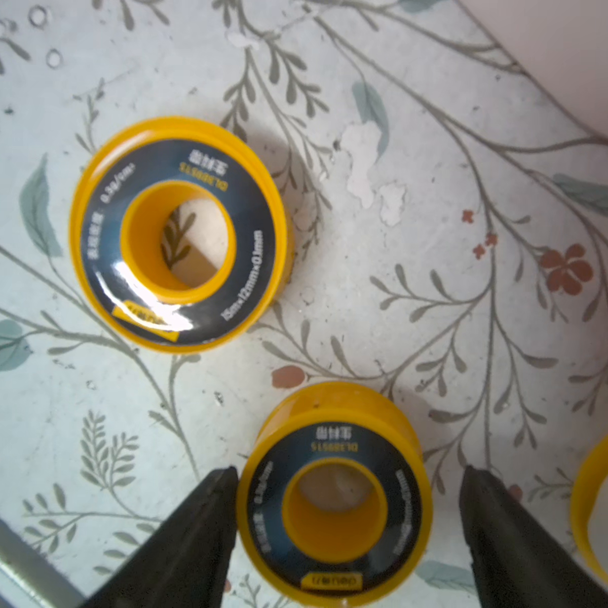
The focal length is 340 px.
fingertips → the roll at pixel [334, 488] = 0.018m
